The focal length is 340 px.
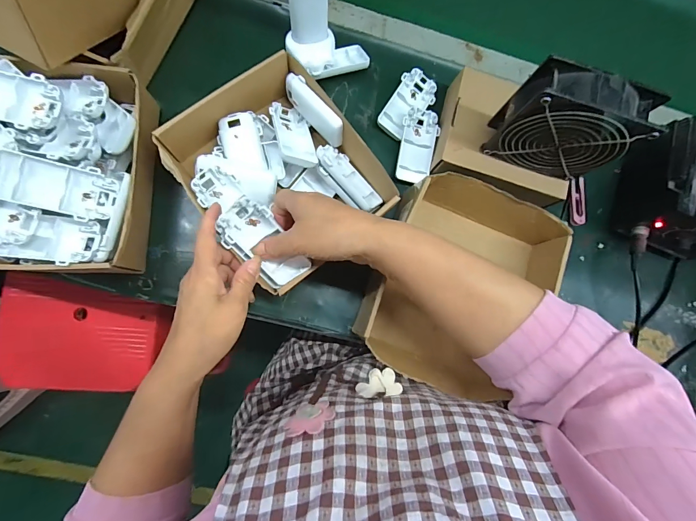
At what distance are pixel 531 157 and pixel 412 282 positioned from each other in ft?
0.78

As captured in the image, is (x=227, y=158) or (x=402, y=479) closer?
(x=402, y=479)

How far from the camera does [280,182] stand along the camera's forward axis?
42.2cm

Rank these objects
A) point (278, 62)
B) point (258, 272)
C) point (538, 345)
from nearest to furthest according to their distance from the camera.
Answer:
point (538, 345)
point (258, 272)
point (278, 62)

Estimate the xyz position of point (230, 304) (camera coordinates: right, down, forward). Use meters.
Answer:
(-0.104, 0.039, 0.303)

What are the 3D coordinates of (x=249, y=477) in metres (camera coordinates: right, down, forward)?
(-0.067, 0.147, 0.233)

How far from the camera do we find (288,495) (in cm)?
21.7

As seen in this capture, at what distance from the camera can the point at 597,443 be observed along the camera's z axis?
0.22 metres

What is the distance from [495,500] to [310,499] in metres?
0.11

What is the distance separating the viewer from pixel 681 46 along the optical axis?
620 millimetres

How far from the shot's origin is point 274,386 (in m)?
0.47

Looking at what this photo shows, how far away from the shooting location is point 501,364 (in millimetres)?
279

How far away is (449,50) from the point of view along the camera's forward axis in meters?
0.48

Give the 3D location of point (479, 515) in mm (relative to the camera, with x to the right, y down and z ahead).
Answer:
(77, 149, 200)

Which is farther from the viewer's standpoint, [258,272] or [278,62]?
[278,62]

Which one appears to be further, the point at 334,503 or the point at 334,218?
the point at 334,218

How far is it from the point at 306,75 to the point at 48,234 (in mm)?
312

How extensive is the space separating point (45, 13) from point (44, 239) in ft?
0.66

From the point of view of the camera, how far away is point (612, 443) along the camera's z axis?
0.22m

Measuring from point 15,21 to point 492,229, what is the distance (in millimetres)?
519

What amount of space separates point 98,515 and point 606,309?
601 mm

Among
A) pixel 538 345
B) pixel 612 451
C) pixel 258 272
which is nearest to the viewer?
pixel 612 451

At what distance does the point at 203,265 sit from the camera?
307 millimetres
